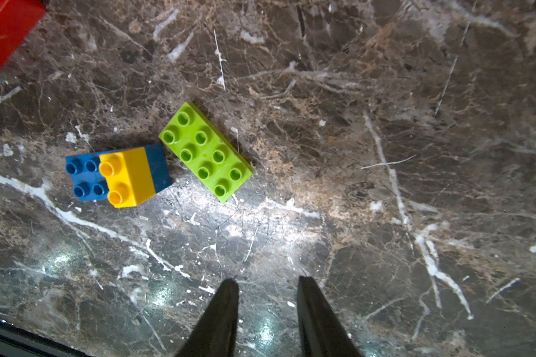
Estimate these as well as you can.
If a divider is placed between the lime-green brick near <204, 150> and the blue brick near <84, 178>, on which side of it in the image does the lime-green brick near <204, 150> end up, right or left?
right
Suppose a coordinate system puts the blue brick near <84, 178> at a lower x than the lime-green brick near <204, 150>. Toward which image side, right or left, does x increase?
right
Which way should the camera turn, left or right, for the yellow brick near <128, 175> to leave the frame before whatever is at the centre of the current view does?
right
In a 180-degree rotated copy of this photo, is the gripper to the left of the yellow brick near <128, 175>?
yes
